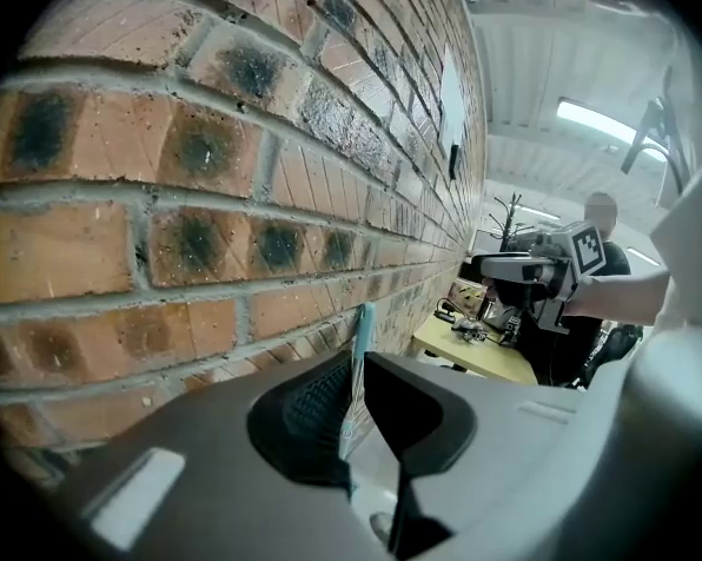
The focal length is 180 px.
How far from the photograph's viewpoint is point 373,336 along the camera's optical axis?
0.379 m

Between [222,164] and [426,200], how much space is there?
38.6cm

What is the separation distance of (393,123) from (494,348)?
1.052 metres

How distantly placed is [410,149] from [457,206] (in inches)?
24.55

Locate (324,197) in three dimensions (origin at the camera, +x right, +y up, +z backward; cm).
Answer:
(-2.4, 7.4, -14.8)

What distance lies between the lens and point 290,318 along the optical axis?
0.170 meters

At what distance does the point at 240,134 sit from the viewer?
0.078m

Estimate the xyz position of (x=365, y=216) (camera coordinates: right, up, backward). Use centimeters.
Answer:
(1.8, 7.8, -20.5)

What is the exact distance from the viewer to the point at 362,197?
188 millimetres

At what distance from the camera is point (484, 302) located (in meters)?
1.302

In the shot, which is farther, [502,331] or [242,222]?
[502,331]

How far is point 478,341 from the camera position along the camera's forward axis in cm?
79.9

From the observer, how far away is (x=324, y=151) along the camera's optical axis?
0.420 feet

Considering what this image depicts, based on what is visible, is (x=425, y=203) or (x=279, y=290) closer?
(x=279, y=290)

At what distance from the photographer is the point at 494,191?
280.7cm

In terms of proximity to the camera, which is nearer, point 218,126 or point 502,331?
point 218,126

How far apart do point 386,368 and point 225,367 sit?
135 millimetres

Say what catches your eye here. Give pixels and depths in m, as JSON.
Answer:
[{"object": "handle", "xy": [363, 330], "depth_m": 0.284}]
